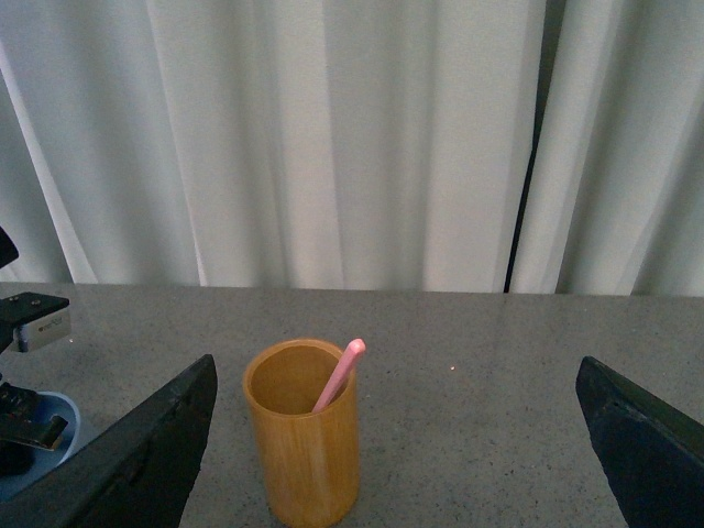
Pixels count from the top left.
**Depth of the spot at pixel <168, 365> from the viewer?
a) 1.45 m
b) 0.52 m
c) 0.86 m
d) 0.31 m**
b

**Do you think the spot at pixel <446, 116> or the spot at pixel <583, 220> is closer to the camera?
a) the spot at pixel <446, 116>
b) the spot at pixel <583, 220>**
a

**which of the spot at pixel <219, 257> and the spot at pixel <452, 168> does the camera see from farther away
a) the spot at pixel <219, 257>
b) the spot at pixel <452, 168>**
a

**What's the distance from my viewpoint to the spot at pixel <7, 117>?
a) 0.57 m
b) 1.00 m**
a

